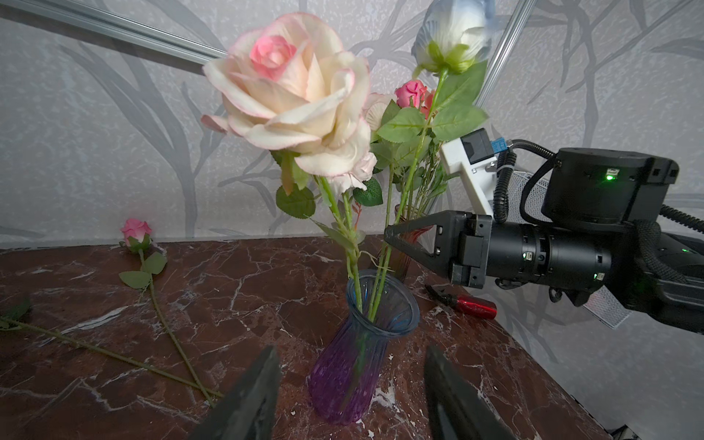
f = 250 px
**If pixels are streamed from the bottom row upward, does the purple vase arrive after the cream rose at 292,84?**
no

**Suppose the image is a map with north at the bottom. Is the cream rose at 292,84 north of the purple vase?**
no

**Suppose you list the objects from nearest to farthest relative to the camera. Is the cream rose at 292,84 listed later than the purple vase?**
no

